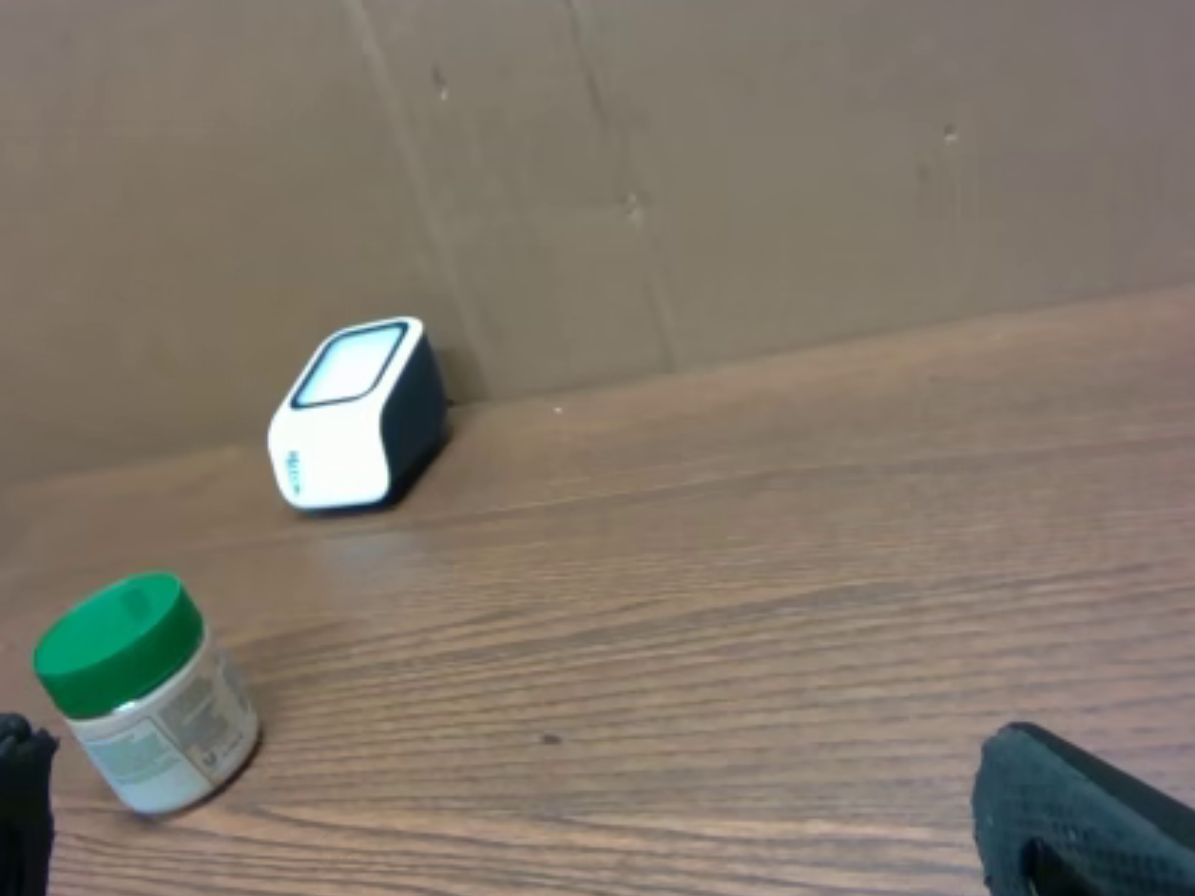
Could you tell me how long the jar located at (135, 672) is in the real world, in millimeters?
Roughly 98 millimeters.
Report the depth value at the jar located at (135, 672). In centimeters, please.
Roughly 36.7 centimeters.
